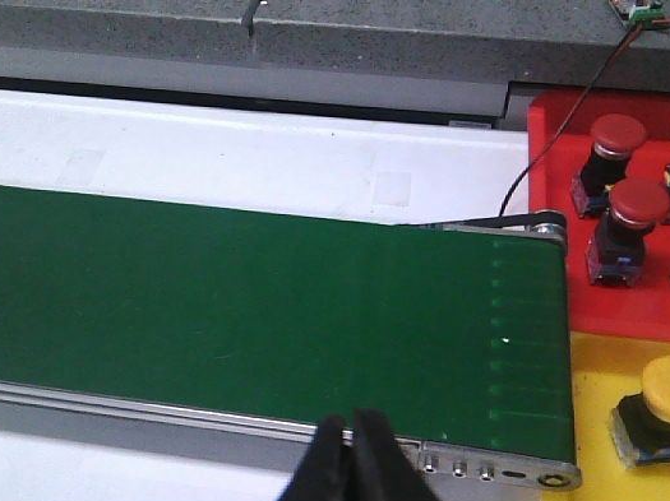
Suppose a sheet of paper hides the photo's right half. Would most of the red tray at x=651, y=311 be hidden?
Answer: Yes
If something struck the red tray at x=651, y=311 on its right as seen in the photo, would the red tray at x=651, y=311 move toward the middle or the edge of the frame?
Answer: The middle
